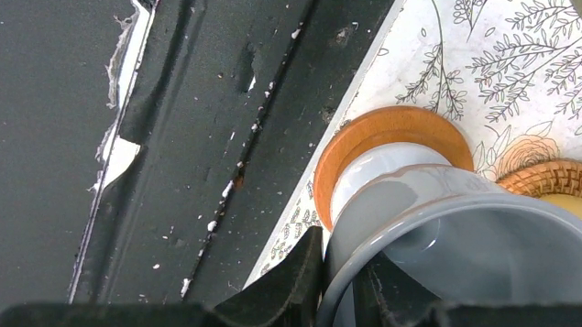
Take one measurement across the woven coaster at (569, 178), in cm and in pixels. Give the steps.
Actual size ≈ 2.1 cm
Opposite edges: (557, 193), (562, 159)
Size in the image = √((562 − 557)² + (193 − 159)²) = 34 px
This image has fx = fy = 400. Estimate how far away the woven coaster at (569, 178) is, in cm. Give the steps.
Depth = focal length × actual size ÷ size in the image = 400 × 2.1 ÷ 34 = 24.7 cm
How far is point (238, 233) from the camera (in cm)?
22.9
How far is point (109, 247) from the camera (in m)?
0.22
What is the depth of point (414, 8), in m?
0.18
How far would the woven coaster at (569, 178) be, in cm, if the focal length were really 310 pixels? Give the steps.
Depth = focal length × actual size ÷ size in the image = 310 × 2.1 ÷ 34 = 19.1 cm
